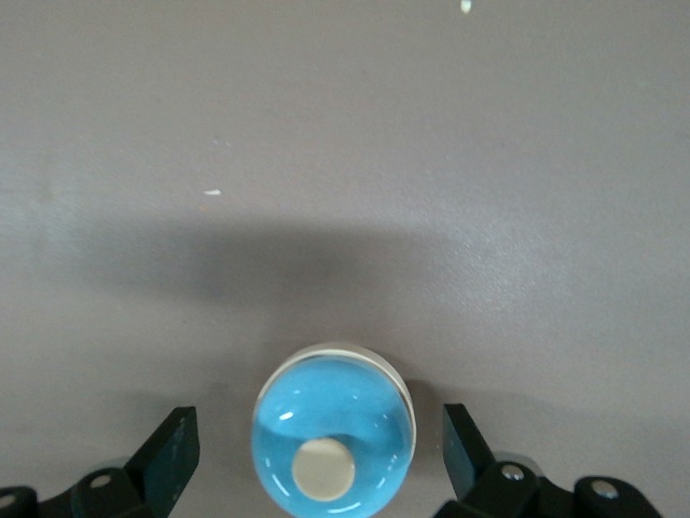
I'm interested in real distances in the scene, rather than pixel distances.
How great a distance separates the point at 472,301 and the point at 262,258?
8.7cm

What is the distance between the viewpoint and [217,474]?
0.173m

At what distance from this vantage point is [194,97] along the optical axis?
0.174 meters

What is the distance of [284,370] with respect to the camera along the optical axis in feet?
0.510

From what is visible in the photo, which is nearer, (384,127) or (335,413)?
(335,413)

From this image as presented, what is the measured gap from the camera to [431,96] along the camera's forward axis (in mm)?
167

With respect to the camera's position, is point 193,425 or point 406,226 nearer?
point 193,425

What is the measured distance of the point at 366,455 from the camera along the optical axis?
0.134 metres

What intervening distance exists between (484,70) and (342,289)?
4.11 inches

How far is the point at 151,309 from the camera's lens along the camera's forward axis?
175mm

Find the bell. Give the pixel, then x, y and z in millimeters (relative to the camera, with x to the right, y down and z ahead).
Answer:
(333, 441), at (-4, 58, 134)

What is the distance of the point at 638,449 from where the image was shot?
0.161m

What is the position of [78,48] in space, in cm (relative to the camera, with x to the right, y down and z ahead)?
(-11.6, -9.1, 17.8)

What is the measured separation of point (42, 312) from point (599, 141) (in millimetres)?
241

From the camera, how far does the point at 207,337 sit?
173 millimetres

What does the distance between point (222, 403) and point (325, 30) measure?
0.522 feet

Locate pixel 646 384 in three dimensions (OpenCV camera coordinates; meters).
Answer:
(0.116, 0.048, 0.161)
